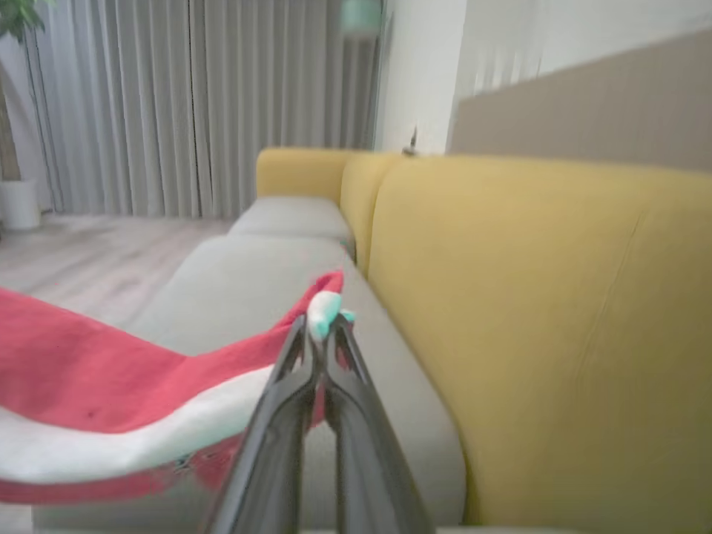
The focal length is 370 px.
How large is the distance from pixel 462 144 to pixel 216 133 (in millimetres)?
2424

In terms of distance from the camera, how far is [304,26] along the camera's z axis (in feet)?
9.96

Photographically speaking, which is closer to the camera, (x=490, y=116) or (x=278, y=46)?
(x=490, y=116)

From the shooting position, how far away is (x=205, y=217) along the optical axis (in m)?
3.31

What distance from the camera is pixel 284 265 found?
1.00 meters

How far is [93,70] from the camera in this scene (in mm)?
2863

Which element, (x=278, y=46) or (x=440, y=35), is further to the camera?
(x=278, y=46)

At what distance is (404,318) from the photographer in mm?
889

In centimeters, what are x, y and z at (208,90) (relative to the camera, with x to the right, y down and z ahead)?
(-123.0, -147.2, 304.5)

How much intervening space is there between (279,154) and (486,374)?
2.35m

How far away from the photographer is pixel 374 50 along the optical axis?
10.370 ft

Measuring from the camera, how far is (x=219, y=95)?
3.07 meters

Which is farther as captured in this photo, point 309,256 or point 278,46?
point 278,46

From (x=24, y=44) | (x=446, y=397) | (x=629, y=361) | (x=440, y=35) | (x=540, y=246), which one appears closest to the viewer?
(x=629, y=361)

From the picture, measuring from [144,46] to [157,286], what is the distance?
7.706 ft

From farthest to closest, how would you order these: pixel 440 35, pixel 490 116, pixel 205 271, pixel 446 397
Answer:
pixel 440 35 > pixel 490 116 > pixel 205 271 > pixel 446 397

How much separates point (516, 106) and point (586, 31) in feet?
1.31

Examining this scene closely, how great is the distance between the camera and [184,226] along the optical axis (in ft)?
9.70

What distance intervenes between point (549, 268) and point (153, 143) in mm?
3477

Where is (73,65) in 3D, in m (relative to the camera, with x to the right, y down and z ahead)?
(-2.305, -1.663, 2.832)

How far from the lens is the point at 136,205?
3182 millimetres

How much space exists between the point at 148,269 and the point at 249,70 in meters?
2.01

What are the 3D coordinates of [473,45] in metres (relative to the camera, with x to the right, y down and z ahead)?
(0.436, -0.829, 1.477)
